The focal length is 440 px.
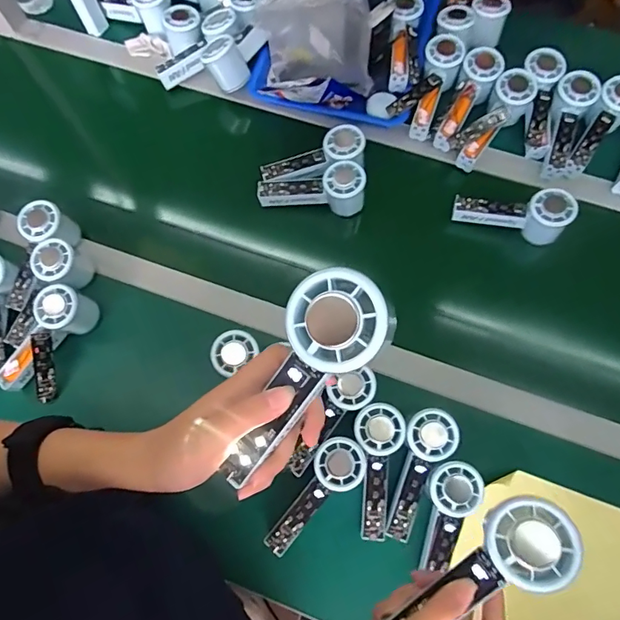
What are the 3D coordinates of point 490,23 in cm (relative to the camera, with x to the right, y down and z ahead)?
(27.6, -43.6, 70.6)

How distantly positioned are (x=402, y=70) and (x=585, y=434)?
1.887 feet

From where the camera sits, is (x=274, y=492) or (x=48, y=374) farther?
(x=48, y=374)

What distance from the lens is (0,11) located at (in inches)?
31.49

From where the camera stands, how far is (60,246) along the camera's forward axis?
23.26 inches

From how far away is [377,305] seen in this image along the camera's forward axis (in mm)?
244

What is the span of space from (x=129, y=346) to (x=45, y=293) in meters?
0.127

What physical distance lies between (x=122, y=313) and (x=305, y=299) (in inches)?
18.42

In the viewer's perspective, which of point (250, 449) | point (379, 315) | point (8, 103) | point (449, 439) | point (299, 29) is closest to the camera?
point (379, 315)

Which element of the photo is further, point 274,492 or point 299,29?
point 299,29

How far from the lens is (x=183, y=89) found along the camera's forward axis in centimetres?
74.9

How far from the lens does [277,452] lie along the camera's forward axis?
29.0 cm

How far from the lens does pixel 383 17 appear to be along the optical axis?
67.5 centimetres

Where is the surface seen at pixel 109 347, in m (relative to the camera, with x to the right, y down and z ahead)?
(-0.285, 0.055, 0.634)

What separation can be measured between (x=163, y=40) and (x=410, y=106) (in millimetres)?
410

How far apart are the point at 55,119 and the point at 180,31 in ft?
3.470

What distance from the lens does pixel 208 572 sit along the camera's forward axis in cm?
45.4

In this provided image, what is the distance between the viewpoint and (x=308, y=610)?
0.487 metres

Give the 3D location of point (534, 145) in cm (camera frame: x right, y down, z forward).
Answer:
(31.9, -23.3, 64.4)

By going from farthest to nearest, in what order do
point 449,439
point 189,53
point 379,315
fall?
1. point 189,53
2. point 449,439
3. point 379,315

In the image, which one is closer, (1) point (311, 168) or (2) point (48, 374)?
(2) point (48, 374)

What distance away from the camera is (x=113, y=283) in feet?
2.101

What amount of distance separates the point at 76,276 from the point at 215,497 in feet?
1.174
